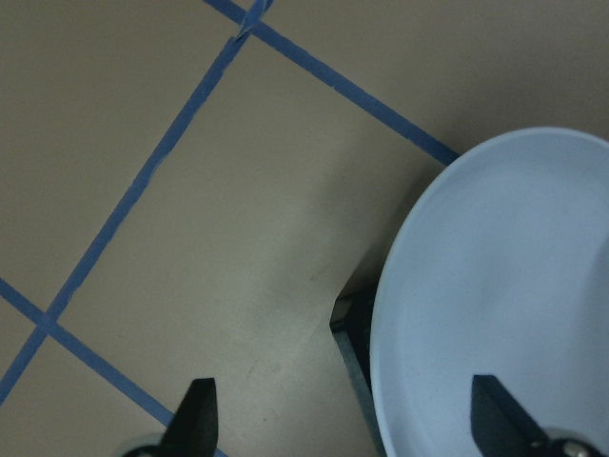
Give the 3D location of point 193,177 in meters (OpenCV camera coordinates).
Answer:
(-0.071, -0.033, 0.278)

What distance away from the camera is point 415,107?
26.5 cm

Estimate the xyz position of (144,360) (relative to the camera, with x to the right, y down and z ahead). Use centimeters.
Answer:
(-10.4, 8.3, 28.1)

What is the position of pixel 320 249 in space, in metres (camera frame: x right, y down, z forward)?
(0.008, 0.012, 0.270)

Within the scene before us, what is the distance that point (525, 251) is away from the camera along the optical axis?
0.750 feet

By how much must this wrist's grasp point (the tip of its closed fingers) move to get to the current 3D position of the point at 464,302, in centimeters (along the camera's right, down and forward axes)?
(6.7, -2.1, 6.1)

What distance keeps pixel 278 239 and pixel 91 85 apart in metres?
0.157

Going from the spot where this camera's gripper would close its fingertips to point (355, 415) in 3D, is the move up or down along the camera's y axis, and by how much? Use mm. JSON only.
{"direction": "down", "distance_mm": 55}

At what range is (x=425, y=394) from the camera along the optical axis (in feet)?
0.685

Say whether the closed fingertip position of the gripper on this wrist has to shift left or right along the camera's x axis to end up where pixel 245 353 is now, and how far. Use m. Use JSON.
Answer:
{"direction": "left", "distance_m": 0.051}

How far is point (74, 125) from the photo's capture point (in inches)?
11.22

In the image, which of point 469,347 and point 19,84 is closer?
point 469,347

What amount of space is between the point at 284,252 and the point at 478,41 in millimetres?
171

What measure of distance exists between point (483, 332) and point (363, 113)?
142 mm

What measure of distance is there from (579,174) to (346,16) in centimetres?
15.9

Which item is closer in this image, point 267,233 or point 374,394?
point 374,394

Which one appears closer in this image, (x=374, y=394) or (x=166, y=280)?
(x=374, y=394)

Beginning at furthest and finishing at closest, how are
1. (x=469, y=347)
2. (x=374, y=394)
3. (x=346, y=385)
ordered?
(x=346, y=385), (x=469, y=347), (x=374, y=394)

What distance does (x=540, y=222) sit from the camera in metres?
0.226

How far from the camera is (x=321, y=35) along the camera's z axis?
270 mm

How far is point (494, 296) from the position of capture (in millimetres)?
228

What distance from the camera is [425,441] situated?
205mm

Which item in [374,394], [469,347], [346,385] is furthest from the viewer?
[346,385]

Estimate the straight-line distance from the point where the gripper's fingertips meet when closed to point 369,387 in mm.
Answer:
33

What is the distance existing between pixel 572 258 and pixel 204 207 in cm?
21.1

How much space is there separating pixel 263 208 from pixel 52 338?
0.162 meters

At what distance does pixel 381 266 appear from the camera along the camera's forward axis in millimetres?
267
